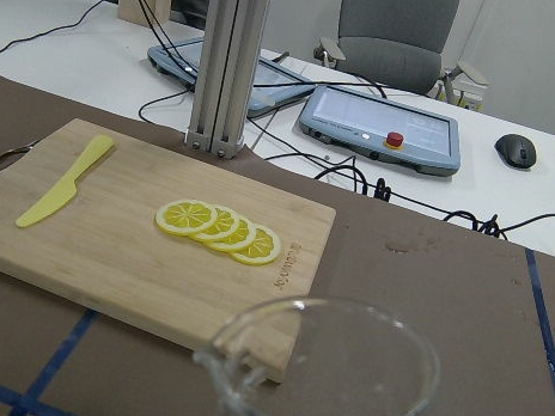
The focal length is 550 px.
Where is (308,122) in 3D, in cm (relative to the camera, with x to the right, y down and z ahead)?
(5.5, -15.5, 99.5)

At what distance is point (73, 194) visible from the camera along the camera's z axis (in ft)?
1.746

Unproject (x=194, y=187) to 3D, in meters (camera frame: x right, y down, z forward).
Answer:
(-0.089, -0.023, 0.590)

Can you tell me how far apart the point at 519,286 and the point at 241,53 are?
395 millimetres

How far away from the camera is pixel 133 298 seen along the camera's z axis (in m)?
0.450

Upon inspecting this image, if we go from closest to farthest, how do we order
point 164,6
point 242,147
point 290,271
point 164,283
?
point 164,283 → point 290,271 → point 242,147 → point 164,6

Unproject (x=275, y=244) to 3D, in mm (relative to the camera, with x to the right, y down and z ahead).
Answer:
(-2, 35, 540)

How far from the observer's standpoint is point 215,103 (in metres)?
0.636

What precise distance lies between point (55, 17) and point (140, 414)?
1.078 m

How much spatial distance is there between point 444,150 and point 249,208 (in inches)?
21.93

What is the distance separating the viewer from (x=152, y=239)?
51.0 centimetres

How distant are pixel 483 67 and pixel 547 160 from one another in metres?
1.419

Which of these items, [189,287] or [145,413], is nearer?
[145,413]

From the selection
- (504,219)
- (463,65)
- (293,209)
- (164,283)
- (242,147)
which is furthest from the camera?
(463,65)

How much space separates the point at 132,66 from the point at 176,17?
0.462m

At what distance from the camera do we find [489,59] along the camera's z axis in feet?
7.879

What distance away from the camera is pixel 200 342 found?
0.437m

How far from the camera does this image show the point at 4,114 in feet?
2.149

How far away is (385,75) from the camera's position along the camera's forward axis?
1998mm

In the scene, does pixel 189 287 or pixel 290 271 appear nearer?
pixel 189 287

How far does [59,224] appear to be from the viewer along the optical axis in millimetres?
498

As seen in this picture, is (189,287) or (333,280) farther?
(333,280)

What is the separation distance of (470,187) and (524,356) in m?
0.504
